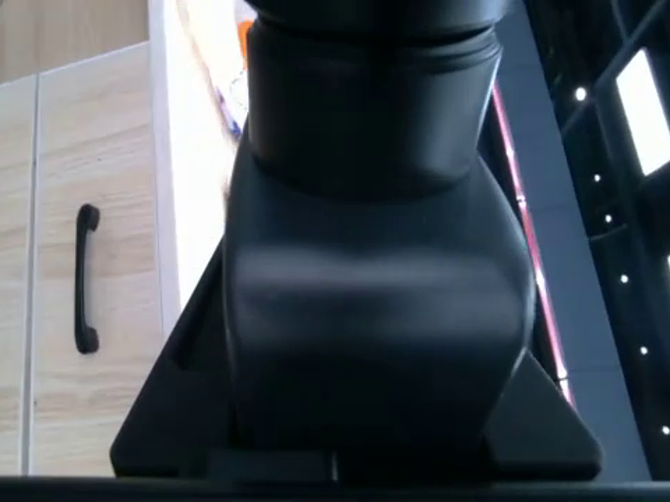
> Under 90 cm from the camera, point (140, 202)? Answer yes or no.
yes
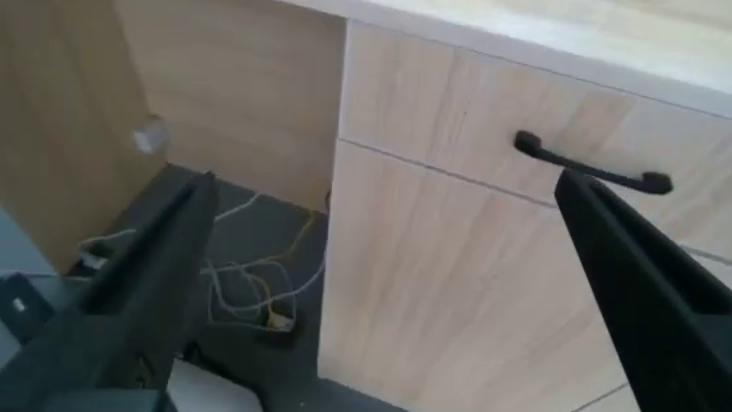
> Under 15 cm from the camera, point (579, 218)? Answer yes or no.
yes
